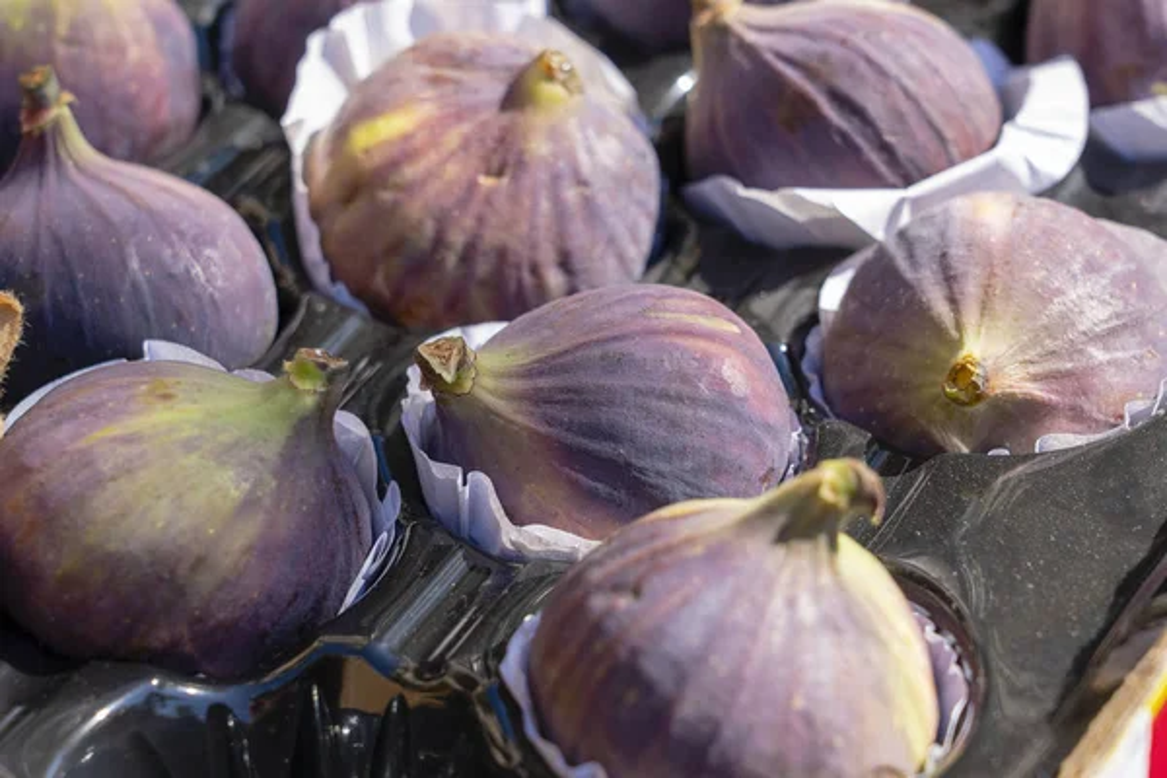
- Quick check: width of the fig stem near <821, 502> in m? Round it. Format: JSON
- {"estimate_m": 0.01}
- Determine whether the fig tip near <545, 82> is narrower than 0.02m. Format: JSON
- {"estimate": true}
- Need the farther of the fig tip near <545, 82> and the fig stem near <821, 502> from the camera. Format: JSON
- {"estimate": "fig tip"}
